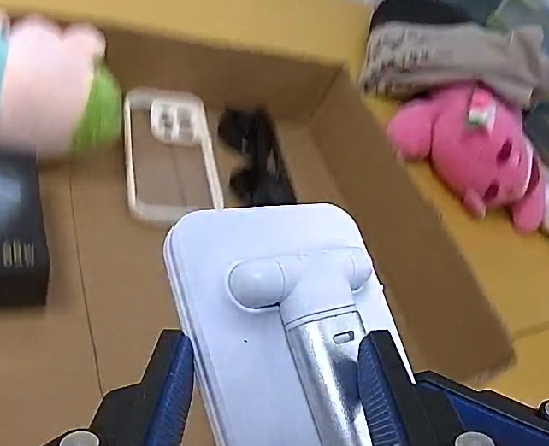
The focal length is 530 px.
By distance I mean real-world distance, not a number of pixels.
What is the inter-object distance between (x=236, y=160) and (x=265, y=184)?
4.9 cm

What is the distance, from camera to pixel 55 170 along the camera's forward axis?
1.232ft

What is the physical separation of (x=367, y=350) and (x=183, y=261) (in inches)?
2.00

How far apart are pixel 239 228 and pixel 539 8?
979 mm

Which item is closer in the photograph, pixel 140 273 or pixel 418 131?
pixel 140 273

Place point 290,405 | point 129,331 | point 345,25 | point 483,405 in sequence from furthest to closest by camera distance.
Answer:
1. point 345,25
2. point 129,331
3. point 483,405
4. point 290,405

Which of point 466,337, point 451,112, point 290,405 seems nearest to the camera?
point 290,405

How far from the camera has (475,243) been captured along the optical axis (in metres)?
0.56

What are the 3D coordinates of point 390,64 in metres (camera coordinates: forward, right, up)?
(0.691, 0.160, 0.218)

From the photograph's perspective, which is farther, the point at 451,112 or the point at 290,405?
the point at 451,112

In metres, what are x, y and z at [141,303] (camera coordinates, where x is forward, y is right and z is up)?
(0.333, -0.086, -0.053)

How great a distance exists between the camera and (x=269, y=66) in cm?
49.3

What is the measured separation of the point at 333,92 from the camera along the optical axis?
1.735 feet

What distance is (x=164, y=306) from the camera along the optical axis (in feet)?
1.11

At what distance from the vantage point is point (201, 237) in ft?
0.44

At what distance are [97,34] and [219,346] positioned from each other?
321 millimetres

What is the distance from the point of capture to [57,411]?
0.852 ft

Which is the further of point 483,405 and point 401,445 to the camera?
point 483,405

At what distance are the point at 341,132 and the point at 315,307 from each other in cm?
40.6

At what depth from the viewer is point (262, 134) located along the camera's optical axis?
48.9 centimetres

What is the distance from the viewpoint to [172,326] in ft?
1.09

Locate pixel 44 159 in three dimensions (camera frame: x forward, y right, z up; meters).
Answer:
(0.377, -0.178, 0.048)

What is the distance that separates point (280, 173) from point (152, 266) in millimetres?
147
